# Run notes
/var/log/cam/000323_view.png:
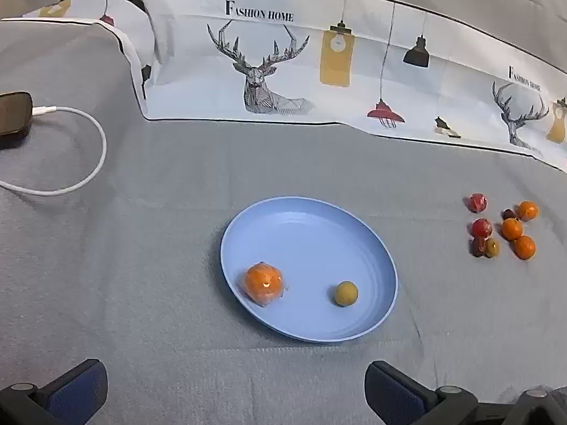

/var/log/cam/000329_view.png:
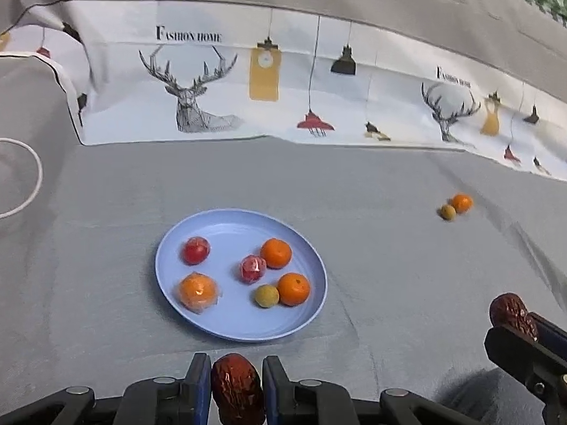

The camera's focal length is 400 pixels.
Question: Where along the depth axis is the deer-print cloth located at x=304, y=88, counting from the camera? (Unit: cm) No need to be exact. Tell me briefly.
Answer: Roughly 75 centimeters.

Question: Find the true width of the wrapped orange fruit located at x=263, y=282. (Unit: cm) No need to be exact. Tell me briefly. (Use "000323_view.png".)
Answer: Just about 4 centimeters.

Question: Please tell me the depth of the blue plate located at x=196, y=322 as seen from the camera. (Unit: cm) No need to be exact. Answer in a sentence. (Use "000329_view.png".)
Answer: The depth is 40 centimeters.

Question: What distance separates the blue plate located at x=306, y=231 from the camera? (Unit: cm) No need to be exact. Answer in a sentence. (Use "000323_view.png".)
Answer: I'd say 47 centimeters.

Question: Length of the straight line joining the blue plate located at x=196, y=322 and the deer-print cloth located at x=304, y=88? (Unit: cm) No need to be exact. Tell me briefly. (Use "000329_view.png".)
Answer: Straight line: 58 centimeters.

